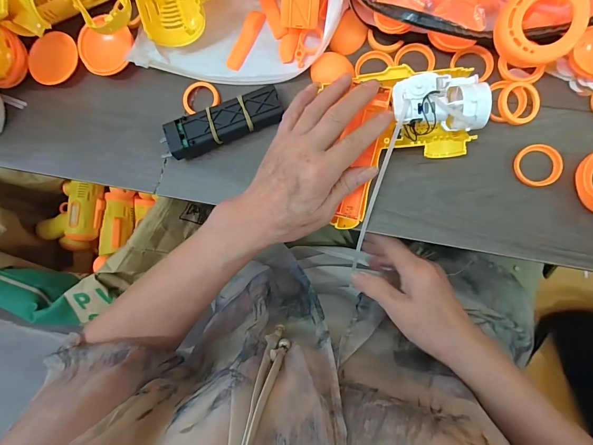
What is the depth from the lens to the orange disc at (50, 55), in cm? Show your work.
Opposite edges: (53, 31), (53, 85)
Real size parallel to the image plane: about 5.6 cm
Size in the image = 85 - 31 = 54 px
Focal length: about 320 px
Depth = focal length * real size / size in the image = 320 * 5.6 / 54 = 33.2 cm
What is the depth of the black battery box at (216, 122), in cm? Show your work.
Opposite edges: (168, 145), (280, 99)
Real size parallel to the image plane: about 11.3 cm
Size in the image = sqrt((280 - 168)^2 + (145 - 99)^2) = 121 px
Depth = focal length * real size / size in the image = 320 * 11.3 / 121 = 29.9 cm
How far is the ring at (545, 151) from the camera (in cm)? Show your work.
Opposite edges: (512, 164), (563, 164)
Real size parallel to the image plane: about 4.3 cm
Size in the image = 563 - 512 = 51 px
Depth = focal length * real size / size in the image = 320 * 4.3 / 51 = 27.0 cm
